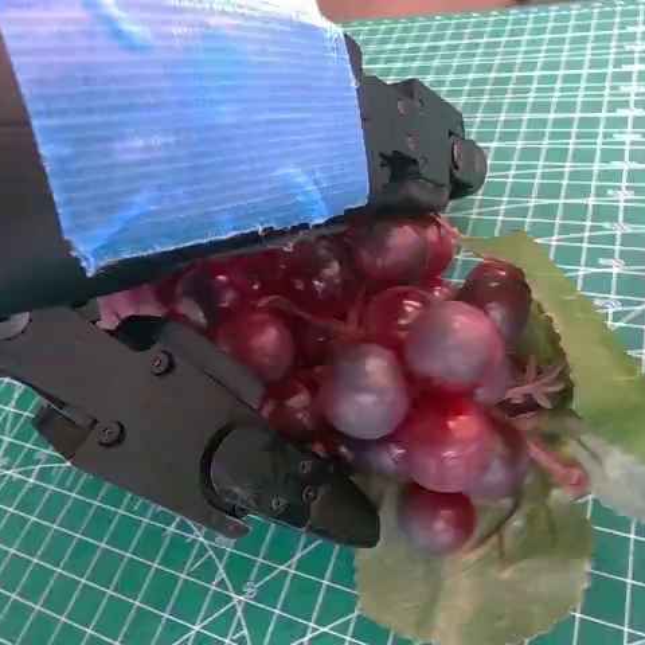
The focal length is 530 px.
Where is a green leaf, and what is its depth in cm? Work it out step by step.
Location: (503, 591)
Endpoints: (356, 571), (588, 556)
Size in pixels = √((588 - 356)² + (571 - 556)²) = 232 px
Real size ≈ 5.0 cm
Depth = focal length × real size / size in pixels = 530 × 5.0 / 232 = 11.4 cm
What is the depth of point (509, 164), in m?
0.209
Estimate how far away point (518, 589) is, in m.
0.109
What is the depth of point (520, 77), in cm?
24.3
